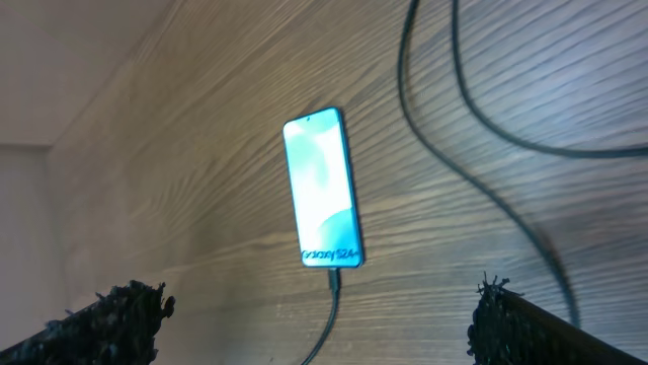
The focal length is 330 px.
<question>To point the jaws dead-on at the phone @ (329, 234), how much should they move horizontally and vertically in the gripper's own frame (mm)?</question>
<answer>It's 7 mm to the right and 116 mm down in the gripper's frame.</answer>
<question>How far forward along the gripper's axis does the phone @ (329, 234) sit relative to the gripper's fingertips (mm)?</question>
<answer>209 mm along the approach axis.</answer>
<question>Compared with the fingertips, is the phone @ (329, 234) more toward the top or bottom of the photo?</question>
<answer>The phone @ (329, 234) is nearer the top of the photo than the fingertips.</answer>
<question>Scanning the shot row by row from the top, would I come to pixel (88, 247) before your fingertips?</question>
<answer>Yes.</answer>
